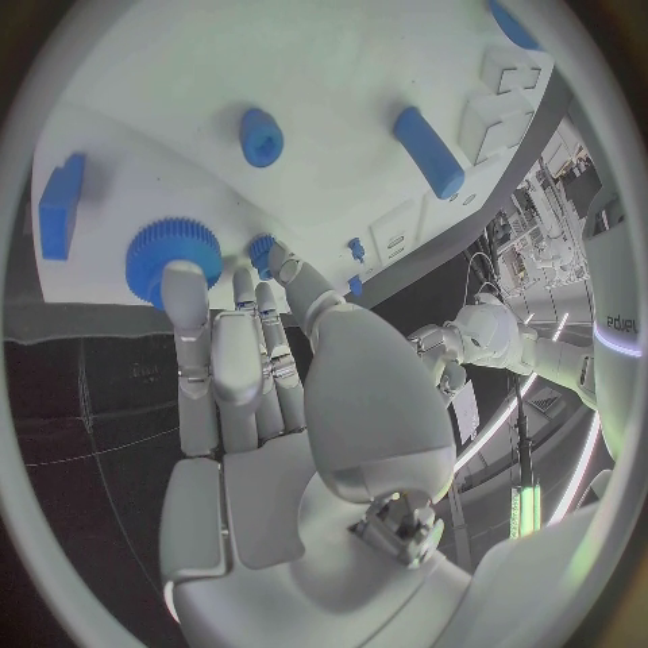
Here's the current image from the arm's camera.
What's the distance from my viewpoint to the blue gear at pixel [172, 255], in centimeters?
7.2 centimeters
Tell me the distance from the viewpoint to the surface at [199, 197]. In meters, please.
0.067 meters
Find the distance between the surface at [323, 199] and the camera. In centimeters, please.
9.6 centimeters
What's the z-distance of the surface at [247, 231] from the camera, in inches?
4.2 inches
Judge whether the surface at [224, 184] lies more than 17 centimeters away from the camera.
No
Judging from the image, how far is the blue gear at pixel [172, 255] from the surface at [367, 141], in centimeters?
10.5 centimeters
